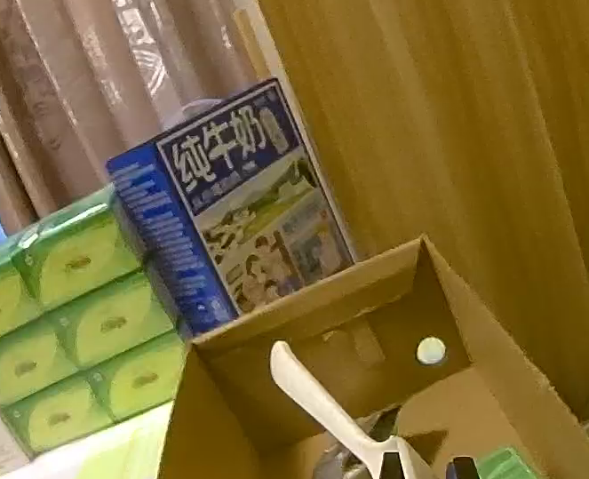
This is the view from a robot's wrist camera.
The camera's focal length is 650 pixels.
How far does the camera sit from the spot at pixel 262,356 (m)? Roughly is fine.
~0.54 meters.

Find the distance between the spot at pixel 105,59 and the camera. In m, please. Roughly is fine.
~1.58 meters.

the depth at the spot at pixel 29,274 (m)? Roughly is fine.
~0.71 meters.

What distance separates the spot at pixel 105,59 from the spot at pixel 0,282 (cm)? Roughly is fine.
~101 centimeters.

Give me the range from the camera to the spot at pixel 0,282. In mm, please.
~707 millimeters.

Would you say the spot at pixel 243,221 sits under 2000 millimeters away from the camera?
Yep.

